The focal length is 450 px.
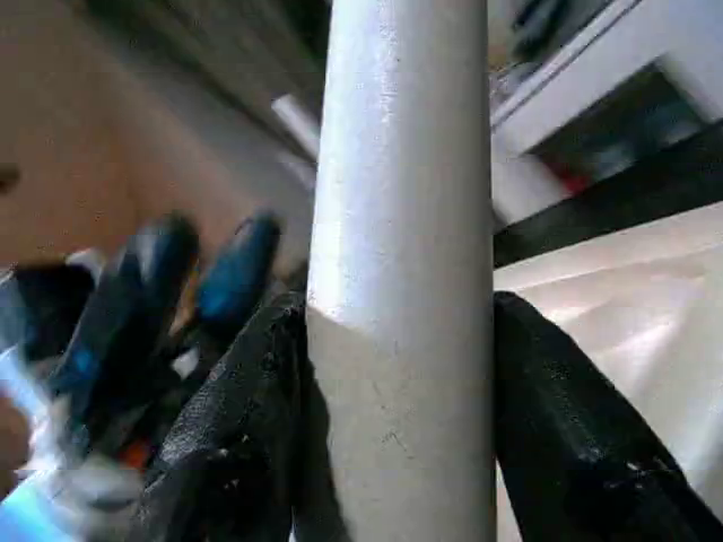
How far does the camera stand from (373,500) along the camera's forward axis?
8.1 cm

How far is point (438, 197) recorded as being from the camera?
3.72 inches

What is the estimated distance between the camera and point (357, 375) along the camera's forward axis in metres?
0.088

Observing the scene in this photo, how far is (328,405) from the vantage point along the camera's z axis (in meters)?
0.089

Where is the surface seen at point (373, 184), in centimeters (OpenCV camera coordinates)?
(0.3, -1.9, 9.5)

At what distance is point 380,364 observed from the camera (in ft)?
0.287

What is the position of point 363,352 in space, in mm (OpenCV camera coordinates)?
(1, 16, 89)

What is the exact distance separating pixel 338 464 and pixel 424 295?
3.7 centimetres

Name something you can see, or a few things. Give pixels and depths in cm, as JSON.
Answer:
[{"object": "white tubular leg", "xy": [401, 227], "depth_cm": 9.3}]

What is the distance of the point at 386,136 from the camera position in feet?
0.317

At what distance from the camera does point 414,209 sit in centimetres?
9.3

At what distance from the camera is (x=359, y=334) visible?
90 millimetres

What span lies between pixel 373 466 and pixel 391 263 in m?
0.039
